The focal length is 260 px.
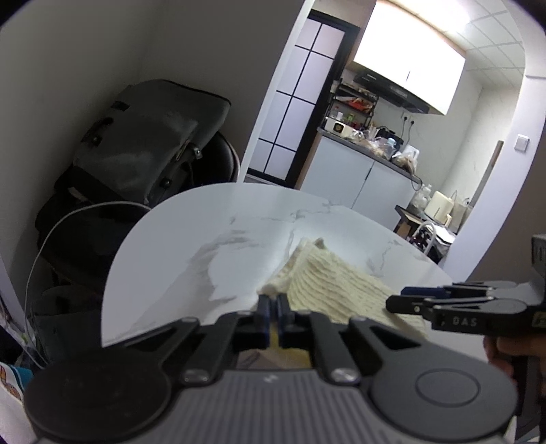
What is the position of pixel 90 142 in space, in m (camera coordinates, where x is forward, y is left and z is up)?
(0.503, 0.473, 0.257)

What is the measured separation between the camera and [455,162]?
7.045 feet

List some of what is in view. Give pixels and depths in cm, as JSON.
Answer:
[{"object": "white cabinet", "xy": [410, 58], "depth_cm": 148.9}]

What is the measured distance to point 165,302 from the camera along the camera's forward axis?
0.559 feet

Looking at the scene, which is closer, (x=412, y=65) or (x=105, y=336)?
(x=105, y=336)

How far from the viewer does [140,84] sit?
0.58m

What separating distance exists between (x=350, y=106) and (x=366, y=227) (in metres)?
2.09

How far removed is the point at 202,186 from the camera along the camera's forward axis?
359 millimetres

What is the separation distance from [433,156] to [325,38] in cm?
167.4

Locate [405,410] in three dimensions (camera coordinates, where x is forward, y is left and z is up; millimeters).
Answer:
(41, -30, -38)

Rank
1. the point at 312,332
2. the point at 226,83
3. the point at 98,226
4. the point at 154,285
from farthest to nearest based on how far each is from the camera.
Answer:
1. the point at 226,83
2. the point at 98,226
3. the point at 154,285
4. the point at 312,332

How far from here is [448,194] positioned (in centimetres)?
218.1

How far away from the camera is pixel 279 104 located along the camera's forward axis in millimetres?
2250

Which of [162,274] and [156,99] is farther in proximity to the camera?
[156,99]

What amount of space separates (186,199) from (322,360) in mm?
291

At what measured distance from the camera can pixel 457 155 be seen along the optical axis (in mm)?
2135

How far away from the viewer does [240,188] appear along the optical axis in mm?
405

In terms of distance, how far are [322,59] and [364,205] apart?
1.50m
